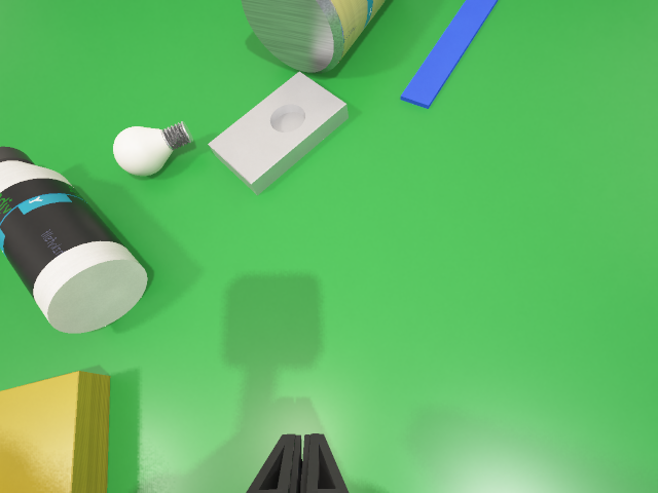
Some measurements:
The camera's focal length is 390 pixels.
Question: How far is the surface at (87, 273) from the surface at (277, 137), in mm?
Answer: 123 millimetres

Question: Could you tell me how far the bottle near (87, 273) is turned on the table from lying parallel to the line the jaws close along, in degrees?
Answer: 45°

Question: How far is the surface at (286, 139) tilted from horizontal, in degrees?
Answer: 0°

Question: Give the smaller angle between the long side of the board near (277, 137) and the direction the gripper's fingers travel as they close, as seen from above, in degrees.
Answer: 43°

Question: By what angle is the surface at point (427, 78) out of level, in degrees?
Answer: 0°

